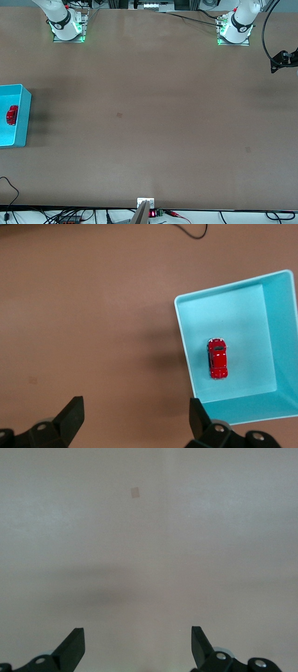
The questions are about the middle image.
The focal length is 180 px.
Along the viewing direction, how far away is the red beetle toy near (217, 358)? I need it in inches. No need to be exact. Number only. 18
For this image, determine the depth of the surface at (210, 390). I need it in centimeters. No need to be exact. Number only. 51
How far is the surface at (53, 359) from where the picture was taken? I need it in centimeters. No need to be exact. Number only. 55
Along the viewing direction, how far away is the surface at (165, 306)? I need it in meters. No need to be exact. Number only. 0.49
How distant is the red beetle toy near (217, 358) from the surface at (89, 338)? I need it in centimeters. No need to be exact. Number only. 36
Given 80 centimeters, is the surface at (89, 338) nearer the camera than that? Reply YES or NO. YES
